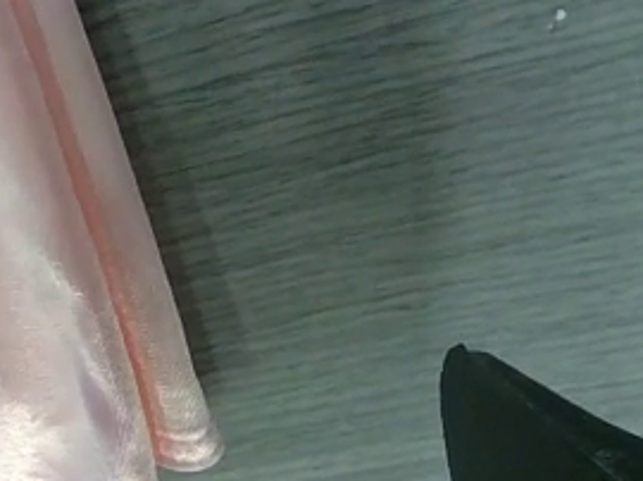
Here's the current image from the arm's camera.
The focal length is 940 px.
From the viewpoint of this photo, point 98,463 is 17.4 centimetres away.
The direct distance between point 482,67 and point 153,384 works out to 8.2 centimetres.
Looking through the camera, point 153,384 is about 17.4 centimetres away.
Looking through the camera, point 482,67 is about 15.5 centimetres away.
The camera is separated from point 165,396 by 17.4 centimetres.
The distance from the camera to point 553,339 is 17.4 centimetres.
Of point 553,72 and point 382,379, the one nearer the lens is point 553,72.
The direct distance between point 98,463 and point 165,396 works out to 1.8 centimetres.
